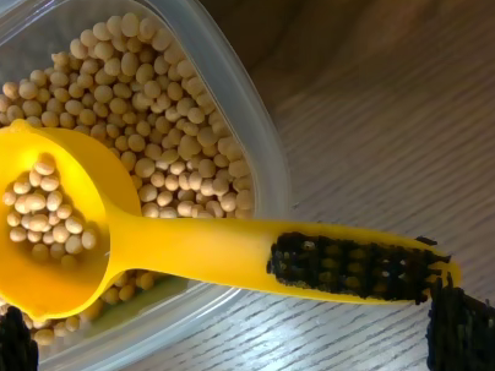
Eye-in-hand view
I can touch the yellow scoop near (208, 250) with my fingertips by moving 0.2 centimeters to the left, 0.7 centimeters up and 2.8 centimeters forward.
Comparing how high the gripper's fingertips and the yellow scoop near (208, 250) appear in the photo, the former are lower.
